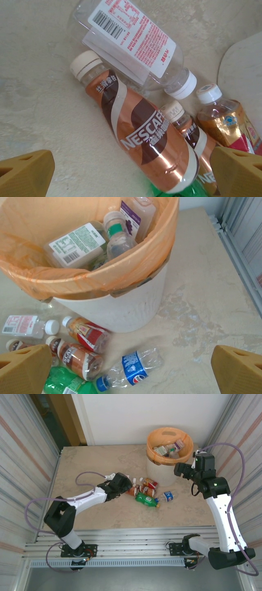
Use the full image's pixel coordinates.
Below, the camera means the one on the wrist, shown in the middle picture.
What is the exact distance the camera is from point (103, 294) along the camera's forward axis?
19.9cm

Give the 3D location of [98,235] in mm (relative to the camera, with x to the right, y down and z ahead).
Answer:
(-61, -116, 317)

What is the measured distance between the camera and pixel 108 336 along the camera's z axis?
40.4 cm

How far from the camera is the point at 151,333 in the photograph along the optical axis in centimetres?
41.6

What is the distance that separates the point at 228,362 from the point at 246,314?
0.401 meters

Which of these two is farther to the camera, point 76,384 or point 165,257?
point 76,384

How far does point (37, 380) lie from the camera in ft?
0.271

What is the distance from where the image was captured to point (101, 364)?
1.305ft

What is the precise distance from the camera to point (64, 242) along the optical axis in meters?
0.294

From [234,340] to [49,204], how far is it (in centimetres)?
49.4

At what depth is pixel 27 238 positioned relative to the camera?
28.1cm

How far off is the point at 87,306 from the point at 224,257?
1.457 ft

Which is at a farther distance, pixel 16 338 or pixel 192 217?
pixel 192 217

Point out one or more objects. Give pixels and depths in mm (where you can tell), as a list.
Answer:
- green-and-white label (77,244): 302 mm
- green neck band (116,229)
- purple label (131,213): 291 mm

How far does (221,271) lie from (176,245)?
0.160m

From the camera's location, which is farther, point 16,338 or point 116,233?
point 16,338

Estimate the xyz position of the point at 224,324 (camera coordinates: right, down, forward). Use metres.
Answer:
(0.234, 0.074, 0.395)

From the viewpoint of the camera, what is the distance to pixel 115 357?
1.324ft
